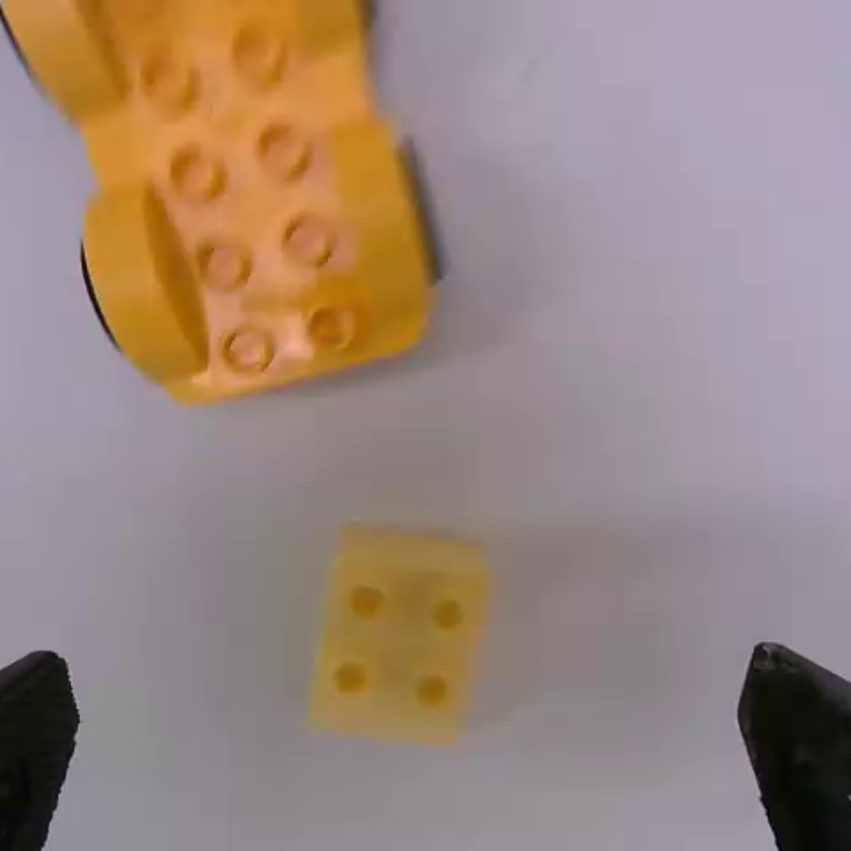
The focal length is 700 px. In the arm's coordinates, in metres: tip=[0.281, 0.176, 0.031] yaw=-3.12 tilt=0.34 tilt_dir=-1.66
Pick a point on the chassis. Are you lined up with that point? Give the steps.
Chassis: at (238, 231)
Spot straight below the gripper: (397, 576)
Offset right in the image ≈ -0.028 m
Offset up in the image ≈ 0.068 m
Image right, in the arm's axes = (cos(yaw), sin(yaw)) = (cos(-3.12), sin(-3.12)) = (-1.000, -0.022)
Image up, in the arm's axes = (-sin(yaw), cos(yaw)) = (0.022, -1.000)
Move = offset right * image right + offset up * image up = -0.028 * (-1.000, -0.022) + 0.068 * (0.022, -1.000) = (0.029, -0.067) m
Goal = tip + move = (0.281, 0.176) + (0.029, -0.067) = (0.310, 0.109) m
Distance to move = sqrt(0.029^2 + (-0.067)^2) = 0.073 m
Lined up (within 0.02 m)? 0.073 >= 0.02, so no
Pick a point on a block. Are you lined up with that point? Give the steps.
Block: at (396, 635)
Spot straight below the gripper: (397, 576)
Offset right in the image ≈ 0.000 m
Offset up in the image ≈ -0.012 m
Image right, in the arm's axes = (cos(yaw), sin(yaw)) = (cos(-3.12), sin(-3.12)) = (-1.000, -0.022)
Image up, in the arm's axes = (-sin(yaw), cos(yaw)) = (0.022, -1.000)
Move = offset right * image right + offset up * image up = 0.000 * (-1.000, -0.022) + (-0.012) * (0.022, -1.000) = (0.000, 0.012) m
Goal = tip + move = (0.281, 0.176) + (0.000, 0.012) = (0.281, 0.188) m
Distance to move = sqrt(0.000^2 + 0.012^2) = 0.012 m
Lined up (within 0.02 m)? 0.012 < 0.02, so yes
